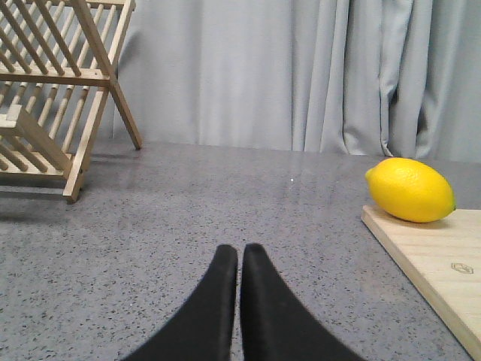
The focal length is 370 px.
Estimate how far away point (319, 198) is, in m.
0.511
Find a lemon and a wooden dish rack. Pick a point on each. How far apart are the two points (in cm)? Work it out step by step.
Lemon: pixel (411, 190), depth ≈ 37.6 cm
Wooden dish rack: pixel (55, 90), depth ≈ 54.3 cm
Gap in the image plane ≈ 46.1 cm
Depth gap = 54.3 − 37.6 = 16.7 cm
Distance = √(gap in the image plane² + depth gap²) = √(46.1² + 16.7²) = 49.0 cm
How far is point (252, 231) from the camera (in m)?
0.400
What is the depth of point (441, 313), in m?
0.276
